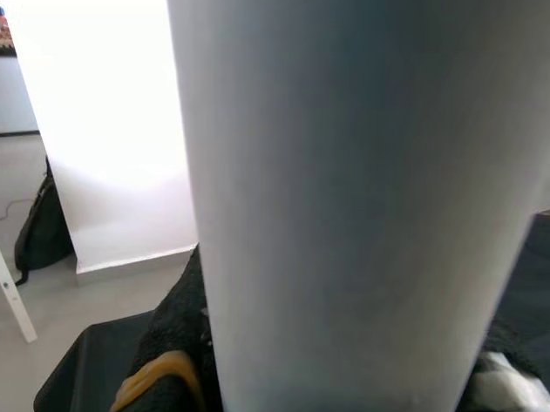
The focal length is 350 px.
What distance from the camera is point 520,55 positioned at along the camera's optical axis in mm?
40

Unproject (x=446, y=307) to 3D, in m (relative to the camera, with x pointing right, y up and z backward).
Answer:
(0.026, -0.016, -0.054)

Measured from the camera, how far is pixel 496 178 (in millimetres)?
46

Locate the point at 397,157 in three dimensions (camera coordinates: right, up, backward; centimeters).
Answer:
(1.5, 0.6, -4.4)

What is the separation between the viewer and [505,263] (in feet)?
0.180

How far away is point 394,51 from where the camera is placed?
0.130ft

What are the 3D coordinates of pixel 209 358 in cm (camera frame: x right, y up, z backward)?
(-1.2, -2.8, -6.5)

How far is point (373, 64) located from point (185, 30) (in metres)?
0.026

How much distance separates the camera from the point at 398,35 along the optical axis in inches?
1.53

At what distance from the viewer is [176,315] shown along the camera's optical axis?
67mm

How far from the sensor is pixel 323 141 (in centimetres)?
4.4

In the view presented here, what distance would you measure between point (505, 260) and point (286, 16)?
48 mm

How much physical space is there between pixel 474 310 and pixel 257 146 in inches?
1.69

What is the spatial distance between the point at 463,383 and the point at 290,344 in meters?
0.034

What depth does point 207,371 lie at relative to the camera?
2.55 inches

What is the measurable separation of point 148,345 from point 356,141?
0.052 meters

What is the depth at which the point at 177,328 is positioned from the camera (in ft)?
0.214
